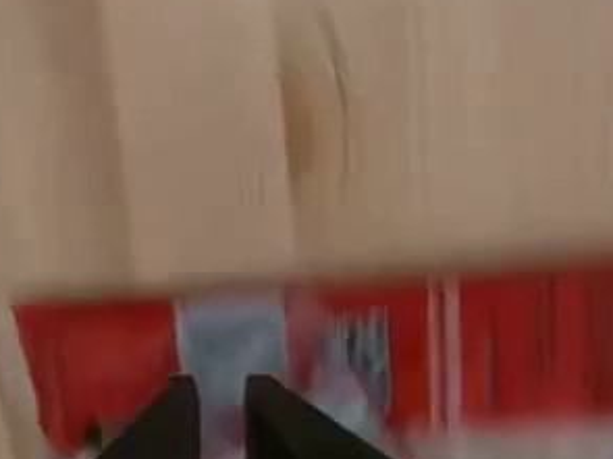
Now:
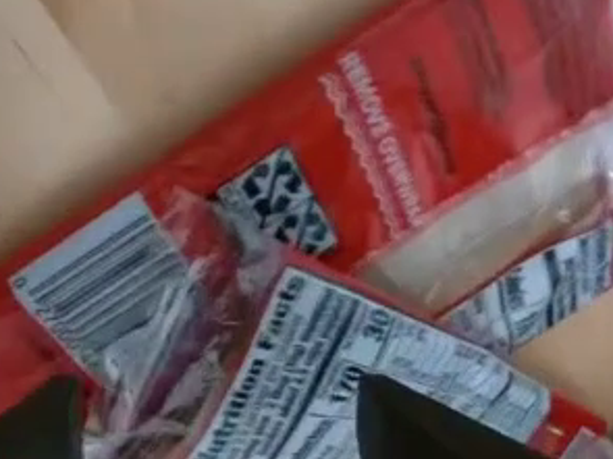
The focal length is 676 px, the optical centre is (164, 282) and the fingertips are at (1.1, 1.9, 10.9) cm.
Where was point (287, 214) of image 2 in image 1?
[367, 365]
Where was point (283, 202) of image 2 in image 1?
[368, 356]
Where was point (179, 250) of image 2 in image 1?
[286, 346]
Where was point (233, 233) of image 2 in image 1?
[326, 355]
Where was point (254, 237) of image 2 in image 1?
[338, 364]
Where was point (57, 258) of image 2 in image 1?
[209, 313]
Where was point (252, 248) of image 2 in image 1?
[334, 368]
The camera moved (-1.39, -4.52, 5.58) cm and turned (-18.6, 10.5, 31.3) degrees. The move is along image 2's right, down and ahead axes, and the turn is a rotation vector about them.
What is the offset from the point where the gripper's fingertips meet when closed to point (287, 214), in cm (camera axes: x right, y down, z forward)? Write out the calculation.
Same point in image 1: (367, 365)
Lens distortion: small
Corrected for the turn = (367, 365) rotated by (18.6, -10.5, -31.3) degrees = (201, 69)
Disparity in y = 69 − 214 = -145 px
Pixels from centre = 69 − 282 = -213 px
Depth = (focal length × move down − pixels from centre × move ahead) / disparity = (676 × (-4.52) − (-213) × 5.58) / (-145) = (-3055.52 − (-1188.54)) / (-145) = -1866.98 / (-145) = 12.9 cm
Right of the camera = (x − centre x) × depth / focal length = (287 − 164) × 12.9 / 676 = 2.3 cm
Down from the camera = (y − centre y) × depth / focal length = (214 − 282) × 12.9 / 676 = -1.3 cm
From the fingertips = (right, down, depth) − fingertips = (2.3, -1.3, 12.9) − (1.1, 1.9, 10.9) = (1.2, -3.2, 2.0) cm
Between the fingers? no
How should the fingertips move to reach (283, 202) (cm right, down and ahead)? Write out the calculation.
Same point in image 1: (368, 356)
Lens distortion: small
Corrected for the turn = (368, 356) rotated by (18.6, -10.5, -31.3) degrees = (198, 60)
Disparity in y = 60 − 202 = -142 px
Pixels from centre = 60 − 282 = -222 px
Depth = (focal length × move down − pixels from centre × move ahead) / disparity = (676 × (-4.52) − (-222) × 5.58) / (-142) = (-3055.52 − (-1238.76)) / (-142) = -1816.76 / (-142) = 12.8 cm
Right of the camera = (x − centre x) × depth / focal length = (283 − 164) × 12.8 / 676 = 2.3 cm
Down from the camera = (y − centre y) × depth / focal length = (202 − 282) × 12.8 / 676 = -1.5 cm
From the fingertips = (right, down, depth) − fingertips = (2.3, -1.5, 12.8) − (1.1, 1.9, 10.9) = (1.2, -3.4, 1.9) cm
Between the fingers? no
